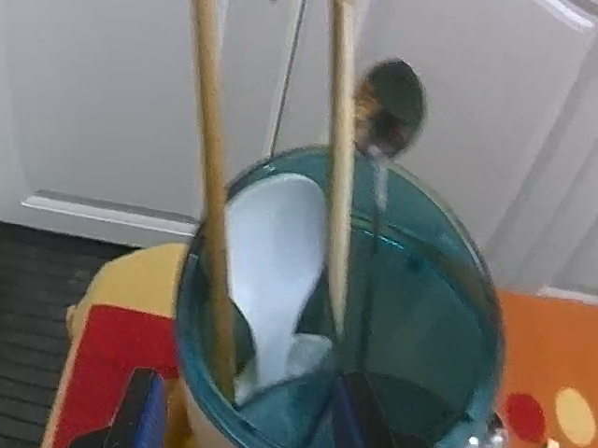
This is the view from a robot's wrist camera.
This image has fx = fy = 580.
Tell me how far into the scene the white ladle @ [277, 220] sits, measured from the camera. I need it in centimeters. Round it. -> Roughly 22 cm
